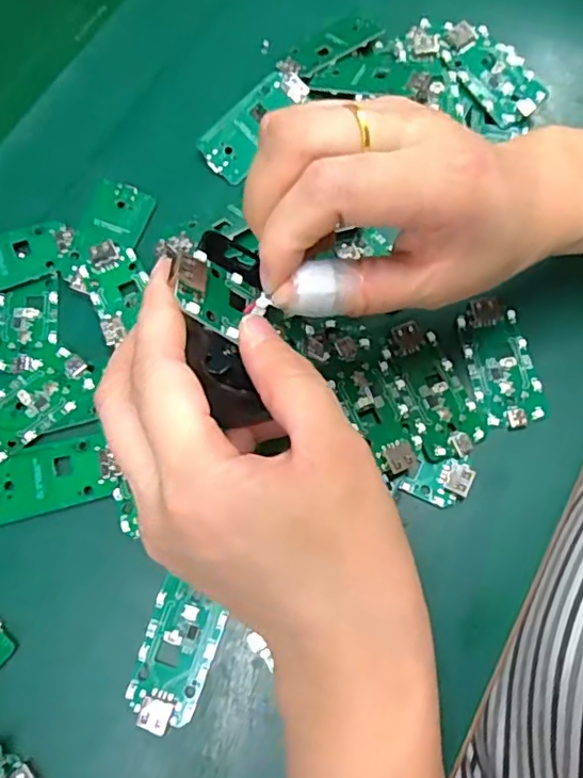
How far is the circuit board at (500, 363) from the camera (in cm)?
28.4
